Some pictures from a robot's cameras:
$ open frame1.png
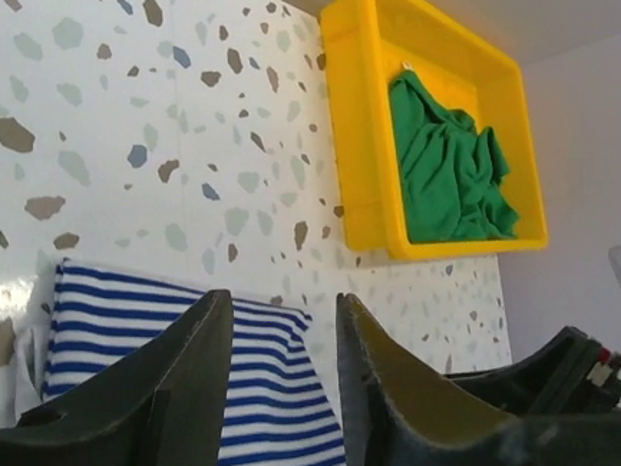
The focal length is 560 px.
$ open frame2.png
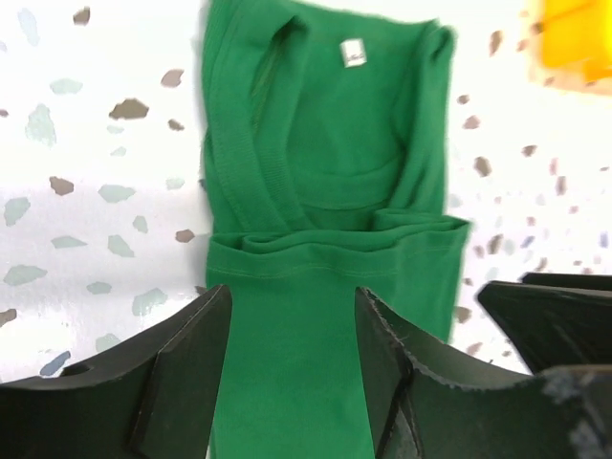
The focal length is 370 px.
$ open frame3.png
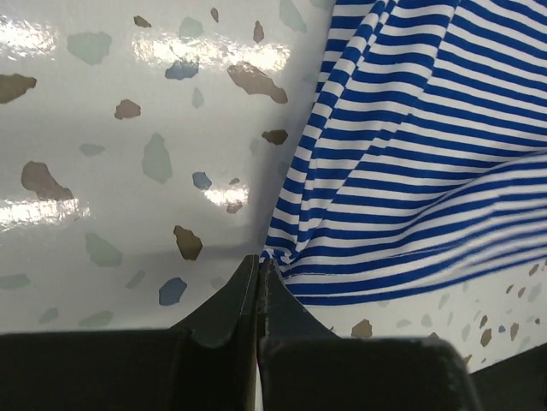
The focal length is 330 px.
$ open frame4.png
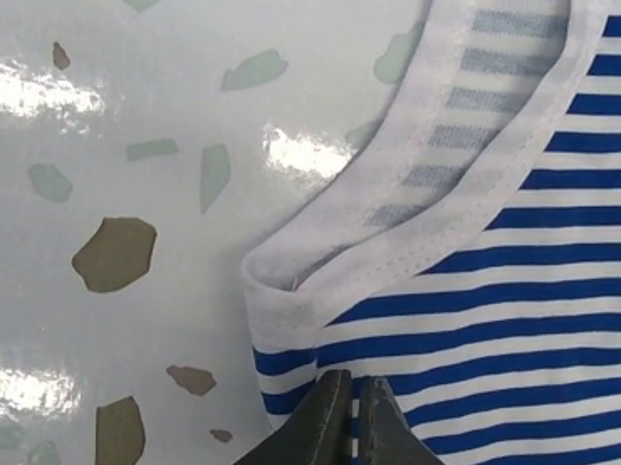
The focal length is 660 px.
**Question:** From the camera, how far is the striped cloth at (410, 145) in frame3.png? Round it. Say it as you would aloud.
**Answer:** eight inches

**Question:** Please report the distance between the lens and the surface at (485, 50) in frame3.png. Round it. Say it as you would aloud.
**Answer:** eight inches

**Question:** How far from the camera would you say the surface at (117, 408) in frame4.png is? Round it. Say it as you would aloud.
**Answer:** six inches

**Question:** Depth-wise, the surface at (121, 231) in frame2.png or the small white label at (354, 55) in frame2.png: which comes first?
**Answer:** the surface at (121, 231) in frame2.png

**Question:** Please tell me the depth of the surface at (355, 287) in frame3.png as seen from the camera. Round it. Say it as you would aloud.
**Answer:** eight inches

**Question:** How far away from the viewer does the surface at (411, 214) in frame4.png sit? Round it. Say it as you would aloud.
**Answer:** six inches

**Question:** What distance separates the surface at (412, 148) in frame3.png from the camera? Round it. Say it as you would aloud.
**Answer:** eight inches

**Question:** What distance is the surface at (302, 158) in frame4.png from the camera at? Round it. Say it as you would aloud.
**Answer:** six inches

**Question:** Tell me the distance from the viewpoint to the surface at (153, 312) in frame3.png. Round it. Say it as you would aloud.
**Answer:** six inches

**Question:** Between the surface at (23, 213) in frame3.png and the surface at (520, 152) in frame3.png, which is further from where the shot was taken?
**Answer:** the surface at (520, 152) in frame3.png

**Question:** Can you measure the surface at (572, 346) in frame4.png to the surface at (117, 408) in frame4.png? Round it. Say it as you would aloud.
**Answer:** four inches

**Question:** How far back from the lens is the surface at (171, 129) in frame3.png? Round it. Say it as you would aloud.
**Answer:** six inches

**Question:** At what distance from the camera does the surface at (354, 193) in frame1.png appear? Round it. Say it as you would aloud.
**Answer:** eighteen inches

